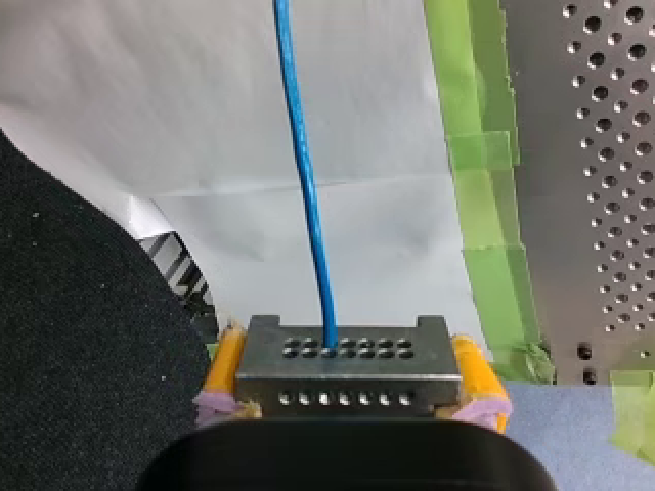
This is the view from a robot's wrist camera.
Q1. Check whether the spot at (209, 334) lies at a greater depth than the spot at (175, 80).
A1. Yes.

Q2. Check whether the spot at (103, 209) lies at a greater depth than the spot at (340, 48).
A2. Yes.

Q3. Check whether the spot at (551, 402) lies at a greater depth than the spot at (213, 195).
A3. Yes.

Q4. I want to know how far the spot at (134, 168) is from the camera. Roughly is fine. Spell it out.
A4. Five hundred eighteen millimetres.

